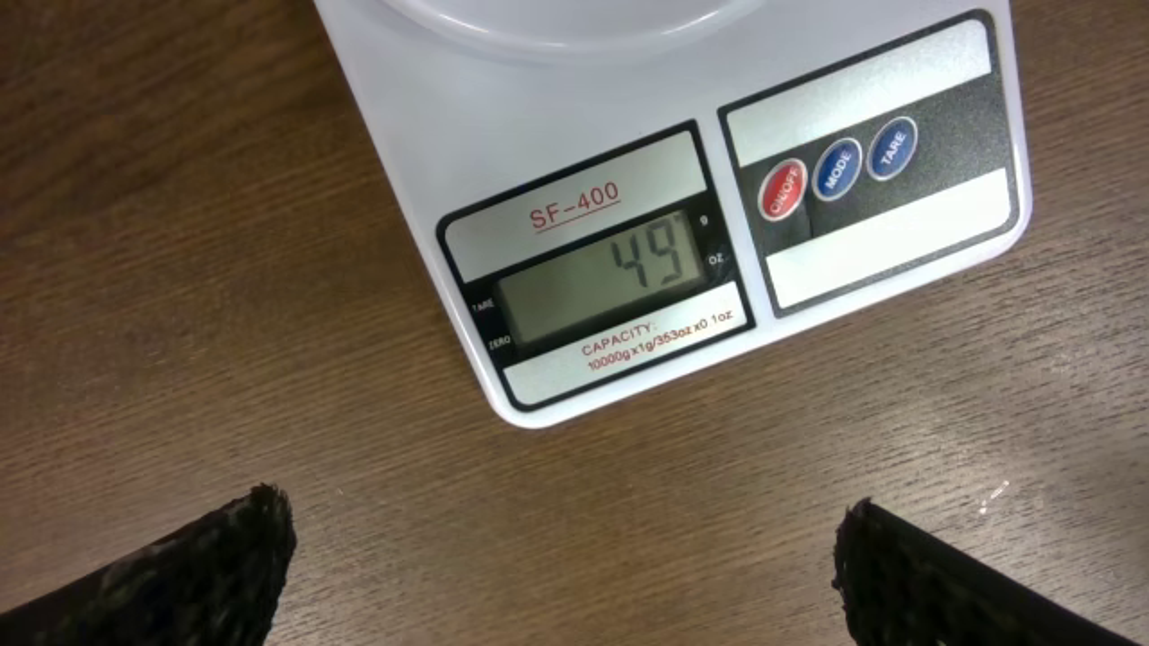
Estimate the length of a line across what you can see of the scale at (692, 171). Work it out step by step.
Real size ≈ 16.2 cm
Edges: (404, 214), (1029, 214)
Apparent size = 1029 − 404 = 625 px
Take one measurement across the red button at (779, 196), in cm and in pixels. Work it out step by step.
Real size ≈ 1.7 cm
Edges: (770, 221), (795, 157)
Apparent size = √((795 − 770)² + (221 − 157)²) = 69 px
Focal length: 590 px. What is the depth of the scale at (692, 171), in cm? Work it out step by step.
Depth = focal length × real size / apparent size = 590 × 16.2 / 625 = 15.3 cm
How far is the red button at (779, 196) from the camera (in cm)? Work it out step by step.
Depth = focal length × real size / apparent size = 590 × 1.7 / 69 = 14.5 cm
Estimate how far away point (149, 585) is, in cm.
6.6
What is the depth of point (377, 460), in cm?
17.7
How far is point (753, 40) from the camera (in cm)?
13.7
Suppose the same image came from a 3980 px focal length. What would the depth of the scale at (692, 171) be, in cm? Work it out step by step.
Depth = focal length × real size / apparent size = 3980 × 16.2 / 625 = 103.2 cm
